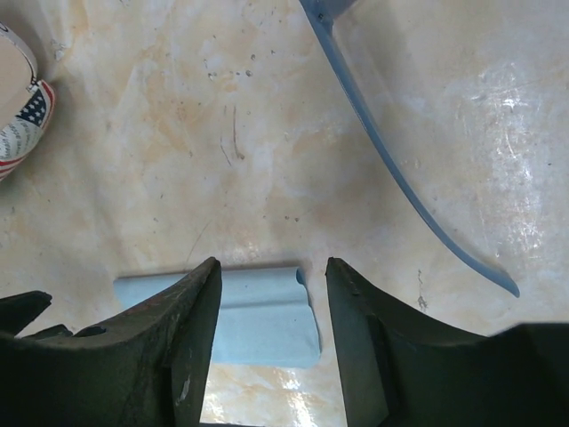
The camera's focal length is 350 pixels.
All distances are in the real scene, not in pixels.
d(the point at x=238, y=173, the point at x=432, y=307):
12 centimetres
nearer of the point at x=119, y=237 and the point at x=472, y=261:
The point at x=472, y=261
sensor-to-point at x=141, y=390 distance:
6 centimetres
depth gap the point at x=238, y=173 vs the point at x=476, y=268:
3 centimetres
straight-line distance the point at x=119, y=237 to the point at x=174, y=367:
17 centimetres
